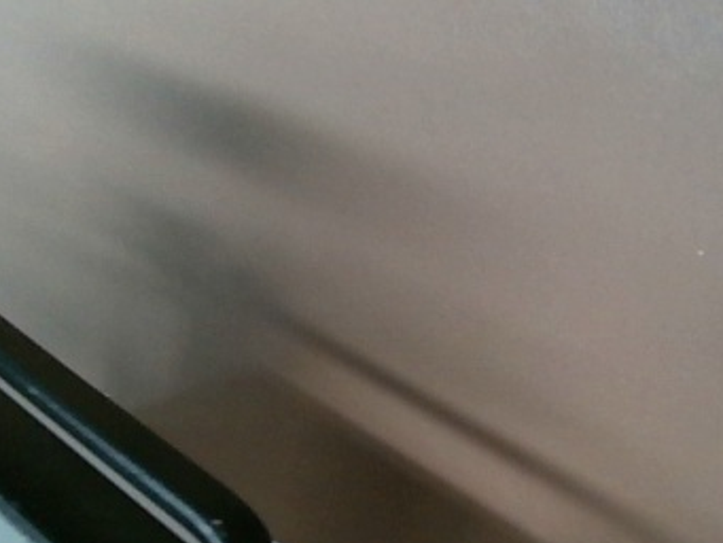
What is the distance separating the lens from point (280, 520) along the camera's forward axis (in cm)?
38.3

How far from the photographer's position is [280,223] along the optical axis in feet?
1.180

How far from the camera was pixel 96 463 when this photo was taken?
0.749 feet

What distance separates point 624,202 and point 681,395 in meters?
0.066

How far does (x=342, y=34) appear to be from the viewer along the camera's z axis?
12.92 inches

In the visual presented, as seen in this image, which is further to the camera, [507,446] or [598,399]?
[507,446]

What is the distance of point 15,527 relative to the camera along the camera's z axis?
20.8cm

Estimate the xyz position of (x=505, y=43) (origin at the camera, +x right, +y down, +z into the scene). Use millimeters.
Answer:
(50, -78, 285)

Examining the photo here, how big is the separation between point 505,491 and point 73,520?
161 mm

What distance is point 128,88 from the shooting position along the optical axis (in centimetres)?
41.2

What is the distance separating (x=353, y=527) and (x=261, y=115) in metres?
0.182

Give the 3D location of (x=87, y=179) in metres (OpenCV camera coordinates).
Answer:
(-0.140, -0.047, 0.441)

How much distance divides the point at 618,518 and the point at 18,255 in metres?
0.372

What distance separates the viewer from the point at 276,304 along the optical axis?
0.367 meters

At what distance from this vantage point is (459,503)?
319mm

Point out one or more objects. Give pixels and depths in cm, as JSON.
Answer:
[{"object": "handle", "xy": [60, 465], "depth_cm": 22.6}]

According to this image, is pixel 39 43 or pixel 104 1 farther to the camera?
pixel 39 43

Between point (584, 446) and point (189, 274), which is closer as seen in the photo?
point (584, 446)
